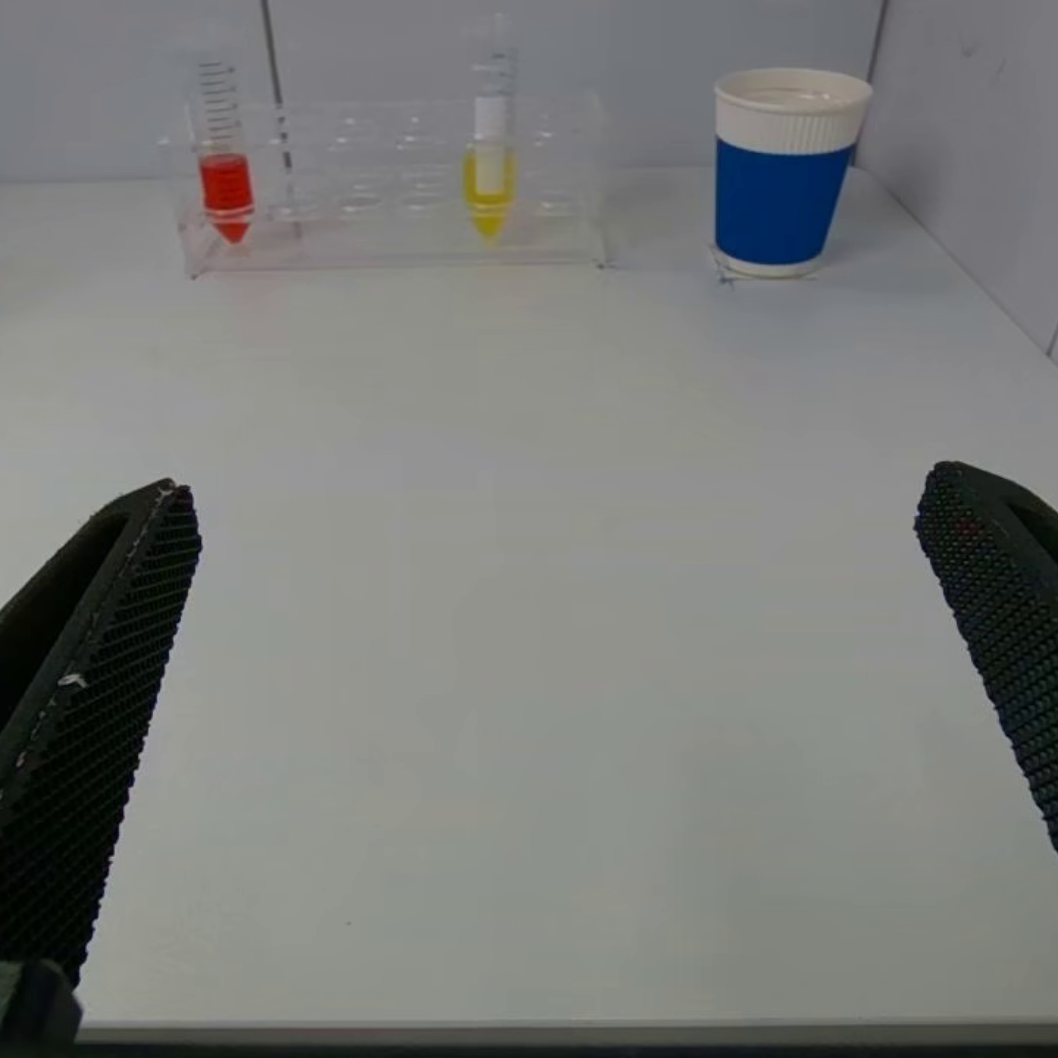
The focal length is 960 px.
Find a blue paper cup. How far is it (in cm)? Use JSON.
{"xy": [788, 119], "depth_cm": 45.6}
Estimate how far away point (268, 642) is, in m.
0.307
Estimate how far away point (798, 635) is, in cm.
30.4
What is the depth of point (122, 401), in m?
0.431
